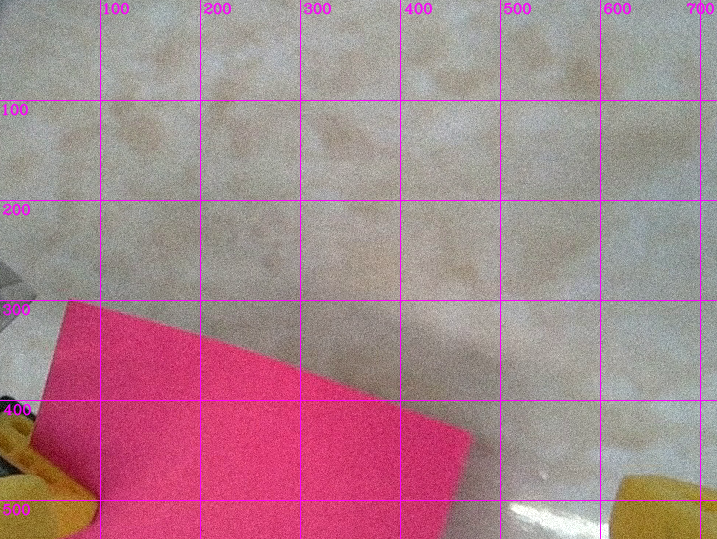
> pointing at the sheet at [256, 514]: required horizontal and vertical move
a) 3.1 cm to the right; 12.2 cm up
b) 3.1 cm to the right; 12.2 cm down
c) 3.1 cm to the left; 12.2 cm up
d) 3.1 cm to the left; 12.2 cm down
d
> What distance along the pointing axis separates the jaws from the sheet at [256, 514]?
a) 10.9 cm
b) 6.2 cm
a
